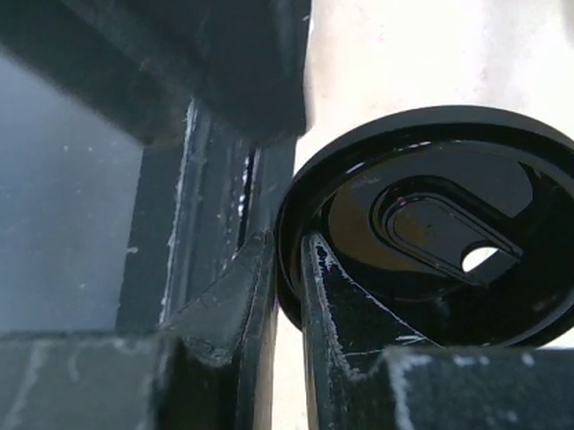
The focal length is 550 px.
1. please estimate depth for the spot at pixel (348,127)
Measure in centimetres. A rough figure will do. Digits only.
42
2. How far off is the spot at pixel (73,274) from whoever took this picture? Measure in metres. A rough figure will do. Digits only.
0.52
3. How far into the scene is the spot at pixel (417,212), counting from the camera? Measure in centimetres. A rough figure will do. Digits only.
16
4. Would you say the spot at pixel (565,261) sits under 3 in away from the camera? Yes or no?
no
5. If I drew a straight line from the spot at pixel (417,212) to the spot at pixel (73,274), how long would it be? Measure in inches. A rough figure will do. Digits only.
17
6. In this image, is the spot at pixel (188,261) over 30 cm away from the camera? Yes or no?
yes
